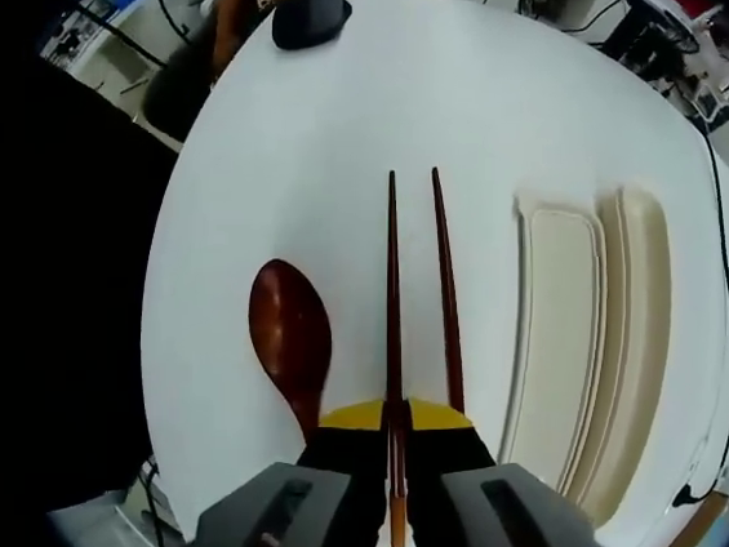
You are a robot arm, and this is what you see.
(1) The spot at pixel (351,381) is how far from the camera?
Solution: 12.3 cm
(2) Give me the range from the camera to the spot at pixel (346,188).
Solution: 13.5 cm
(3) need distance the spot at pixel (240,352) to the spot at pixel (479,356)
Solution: 12.1 cm
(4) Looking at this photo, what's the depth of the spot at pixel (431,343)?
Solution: 12.2 cm
